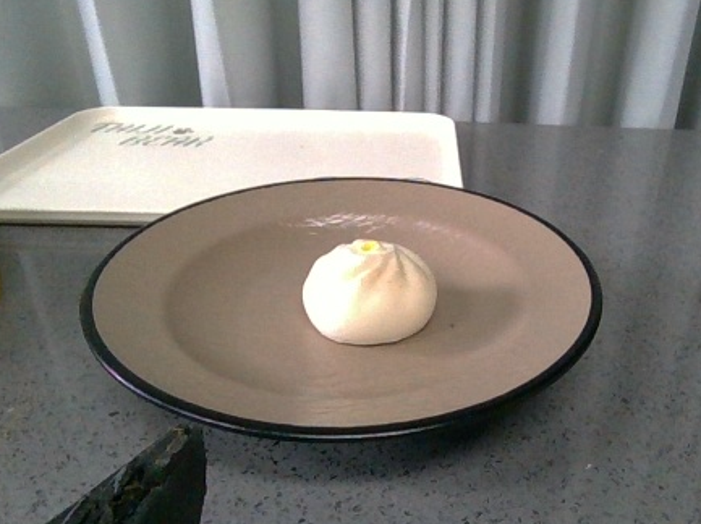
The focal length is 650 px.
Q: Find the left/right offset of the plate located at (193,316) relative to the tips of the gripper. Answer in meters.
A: 0.102m left
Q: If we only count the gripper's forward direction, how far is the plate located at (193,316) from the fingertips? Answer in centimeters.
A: About 17.3cm
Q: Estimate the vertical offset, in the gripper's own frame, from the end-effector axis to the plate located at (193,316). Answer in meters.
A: 0.083m down
